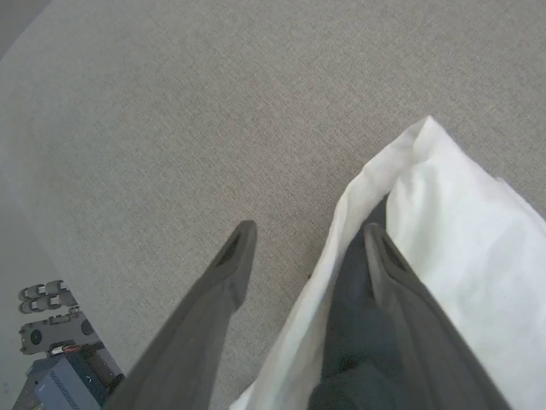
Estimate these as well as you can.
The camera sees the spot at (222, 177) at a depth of 7.6 inches.
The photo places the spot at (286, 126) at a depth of 7.4 inches.
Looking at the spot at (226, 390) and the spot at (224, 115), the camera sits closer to the spot at (226, 390).
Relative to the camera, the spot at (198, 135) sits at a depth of 8.0 inches.
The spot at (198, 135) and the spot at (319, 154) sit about 3.4 inches from each other.
